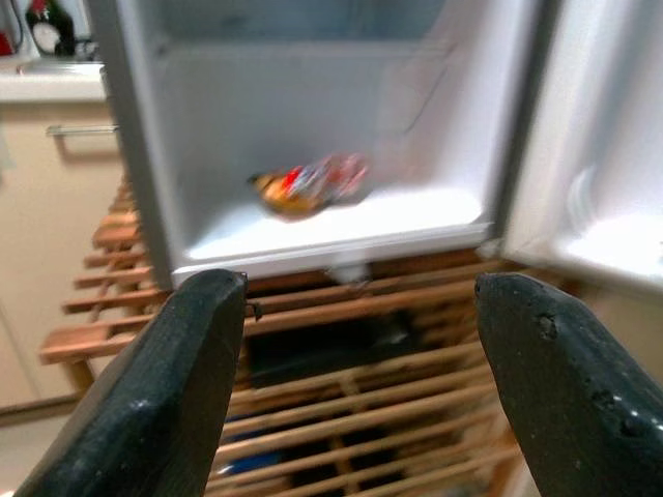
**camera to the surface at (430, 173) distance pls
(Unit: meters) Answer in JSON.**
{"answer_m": 0.568}

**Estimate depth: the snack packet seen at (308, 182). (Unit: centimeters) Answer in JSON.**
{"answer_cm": 47.5}

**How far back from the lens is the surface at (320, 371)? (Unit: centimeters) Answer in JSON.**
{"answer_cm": 54.2}

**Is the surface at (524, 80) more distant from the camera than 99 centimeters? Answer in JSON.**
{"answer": false}

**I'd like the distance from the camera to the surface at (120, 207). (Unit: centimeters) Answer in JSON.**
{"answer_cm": 59.4}

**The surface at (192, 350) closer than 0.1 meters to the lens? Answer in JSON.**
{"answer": true}

